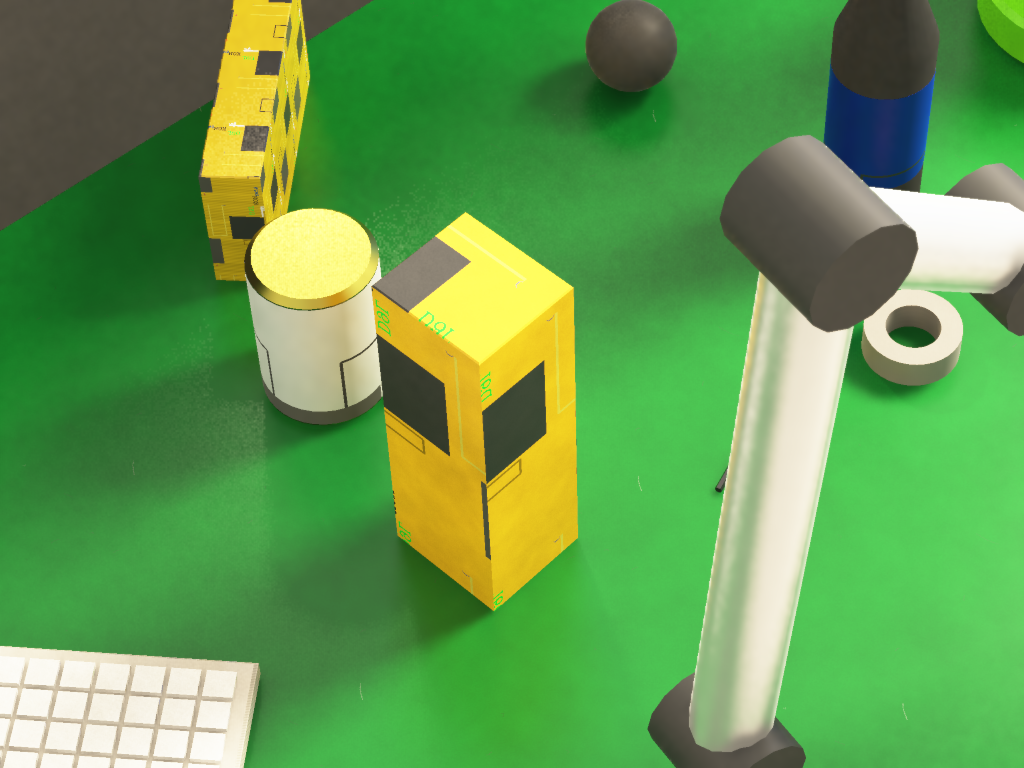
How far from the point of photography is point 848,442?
60.72 inches

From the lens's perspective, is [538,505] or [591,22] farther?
[591,22]

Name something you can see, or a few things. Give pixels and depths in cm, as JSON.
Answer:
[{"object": "can", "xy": [315, 314], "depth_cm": 148.0}]

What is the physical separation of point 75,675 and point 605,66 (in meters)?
0.516

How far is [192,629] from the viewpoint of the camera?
4.842ft

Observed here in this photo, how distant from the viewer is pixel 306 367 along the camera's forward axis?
4.972 ft

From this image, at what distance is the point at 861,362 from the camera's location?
157.8 centimetres

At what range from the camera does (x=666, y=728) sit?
129.4 cm

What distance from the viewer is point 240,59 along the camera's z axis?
1619 millimetres

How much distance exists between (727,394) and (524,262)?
25.4 centimetres

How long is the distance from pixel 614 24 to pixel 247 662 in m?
0.482

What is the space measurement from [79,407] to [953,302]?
0.513 m

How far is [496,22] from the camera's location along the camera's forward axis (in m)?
1.763

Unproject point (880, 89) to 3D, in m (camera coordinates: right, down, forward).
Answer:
(0.208, -0.166, 1.544)

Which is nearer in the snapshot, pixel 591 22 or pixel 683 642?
pixel 683 642

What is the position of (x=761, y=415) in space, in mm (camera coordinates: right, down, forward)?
(100, 13, 1100)

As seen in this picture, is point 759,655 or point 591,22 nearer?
point 759,655

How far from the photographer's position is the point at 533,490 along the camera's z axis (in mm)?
1431
